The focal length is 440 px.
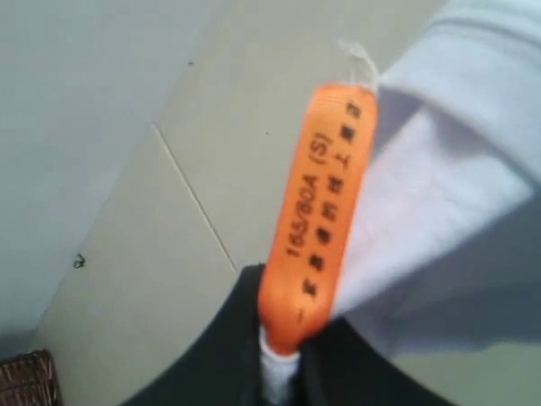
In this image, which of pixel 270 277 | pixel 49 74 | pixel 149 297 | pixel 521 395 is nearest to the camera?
pixel 270 277

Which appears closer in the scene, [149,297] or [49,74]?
[49,74]

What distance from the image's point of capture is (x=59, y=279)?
88.6cm

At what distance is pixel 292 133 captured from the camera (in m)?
0.519

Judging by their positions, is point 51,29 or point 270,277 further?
point 51,29

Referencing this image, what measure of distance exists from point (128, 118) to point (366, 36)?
0.373m

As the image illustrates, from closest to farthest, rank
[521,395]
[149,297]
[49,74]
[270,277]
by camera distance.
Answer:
1. [270,277]
2. [521,395]
3. [49,74]
4. [149,297]

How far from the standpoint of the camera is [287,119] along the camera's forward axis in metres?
0.523

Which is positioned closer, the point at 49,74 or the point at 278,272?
the point at 278,272

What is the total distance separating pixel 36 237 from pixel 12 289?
5.72 inches

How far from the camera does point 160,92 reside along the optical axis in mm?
650

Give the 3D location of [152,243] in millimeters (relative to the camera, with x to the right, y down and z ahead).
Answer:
(-187, 64, 705)

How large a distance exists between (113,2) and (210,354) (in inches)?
20.34

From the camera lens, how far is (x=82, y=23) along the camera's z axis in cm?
49.5

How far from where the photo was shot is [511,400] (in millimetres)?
365

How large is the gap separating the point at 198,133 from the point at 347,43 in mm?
257

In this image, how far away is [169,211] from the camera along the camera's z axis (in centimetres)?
67.3

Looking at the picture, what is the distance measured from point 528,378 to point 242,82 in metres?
0.439

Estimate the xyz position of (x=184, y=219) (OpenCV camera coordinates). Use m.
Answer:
(-0.126, 0.024, 0.651)

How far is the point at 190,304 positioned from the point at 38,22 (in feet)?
1.330

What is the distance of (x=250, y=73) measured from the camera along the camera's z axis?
564mm

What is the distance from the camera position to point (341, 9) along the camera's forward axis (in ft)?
1.558

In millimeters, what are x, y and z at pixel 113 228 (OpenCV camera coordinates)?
(-276, 44, 781)
